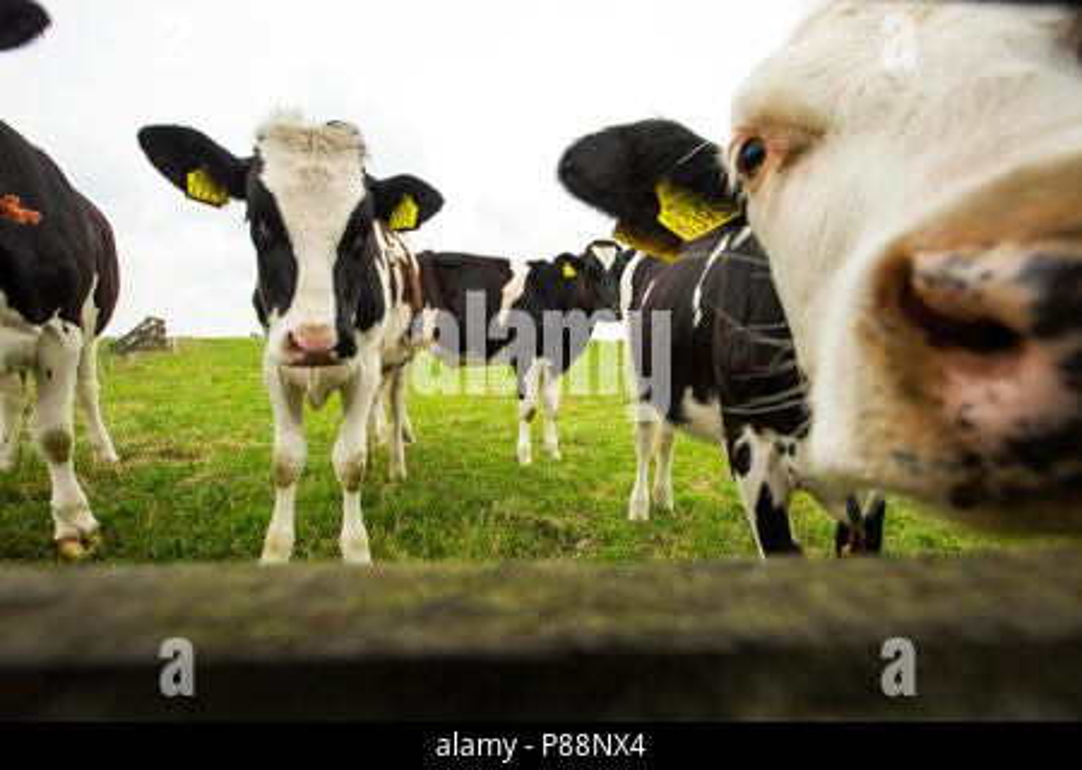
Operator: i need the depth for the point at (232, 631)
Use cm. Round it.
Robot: Approximately 19 cm.
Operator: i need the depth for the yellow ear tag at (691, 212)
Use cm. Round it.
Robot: Approximately 54 cm.
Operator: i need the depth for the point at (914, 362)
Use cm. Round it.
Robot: Approximately 25 cm.
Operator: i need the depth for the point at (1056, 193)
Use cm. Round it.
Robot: Approximately 23 cm.
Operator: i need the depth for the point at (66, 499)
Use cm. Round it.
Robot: Approximately 73 cm.
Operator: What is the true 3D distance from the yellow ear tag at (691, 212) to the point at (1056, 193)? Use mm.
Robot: 317 mm or so.
